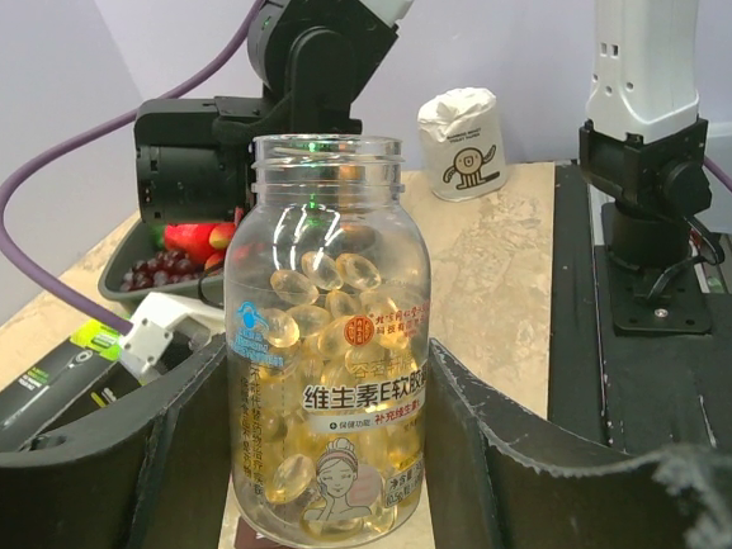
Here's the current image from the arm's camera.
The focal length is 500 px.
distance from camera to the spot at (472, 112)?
58.6 cm
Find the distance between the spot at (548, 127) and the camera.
71.0 cm
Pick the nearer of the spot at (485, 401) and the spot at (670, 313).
the spot at (485, 401)
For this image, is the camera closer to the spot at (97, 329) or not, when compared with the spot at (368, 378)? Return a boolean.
false
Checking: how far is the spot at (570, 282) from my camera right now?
49.4 cm
